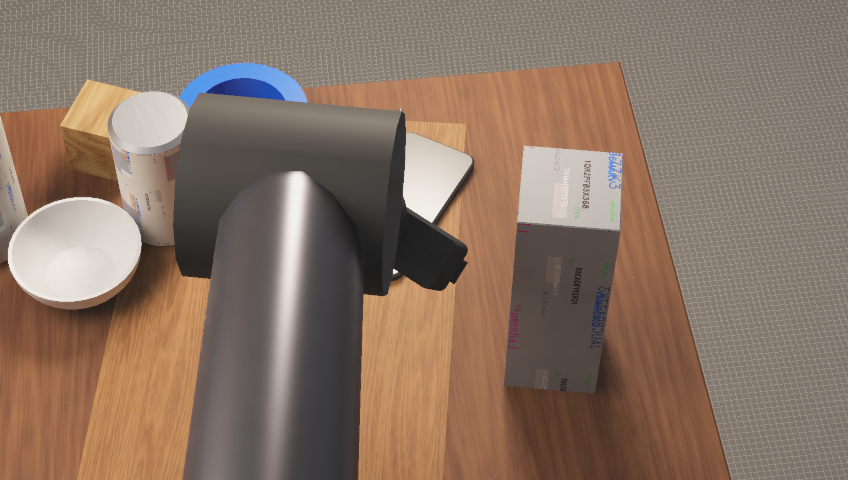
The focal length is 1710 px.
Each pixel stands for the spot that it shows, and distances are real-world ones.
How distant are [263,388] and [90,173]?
0.69 m

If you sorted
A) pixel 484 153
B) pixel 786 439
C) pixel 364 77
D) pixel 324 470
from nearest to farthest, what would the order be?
pixel 324 470, pixel 484 153, pixel 786 439, pixel 364 77

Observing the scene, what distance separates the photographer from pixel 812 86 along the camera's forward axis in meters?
2.80

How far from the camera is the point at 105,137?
139.8 cm

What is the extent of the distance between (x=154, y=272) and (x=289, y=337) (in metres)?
0.58

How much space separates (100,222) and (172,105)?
128mm

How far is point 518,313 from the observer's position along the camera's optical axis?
124.1 centimetres

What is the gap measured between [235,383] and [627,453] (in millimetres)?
543

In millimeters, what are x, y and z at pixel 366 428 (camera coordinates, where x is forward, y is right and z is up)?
(1292, -43, -142)

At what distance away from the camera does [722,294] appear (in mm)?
2539

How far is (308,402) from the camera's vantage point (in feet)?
2.61

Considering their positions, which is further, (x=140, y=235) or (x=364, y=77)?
(x=364, y=77)

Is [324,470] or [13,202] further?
[13,202]

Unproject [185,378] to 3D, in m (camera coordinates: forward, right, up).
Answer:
(1.318, -0.184, -0.107)

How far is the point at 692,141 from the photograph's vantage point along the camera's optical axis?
8.944 feet

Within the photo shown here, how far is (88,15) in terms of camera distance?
2.89 meters

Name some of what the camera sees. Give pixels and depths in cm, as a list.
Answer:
- can (148, 160): 130.8 cm

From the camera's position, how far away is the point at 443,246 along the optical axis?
1.11 metres
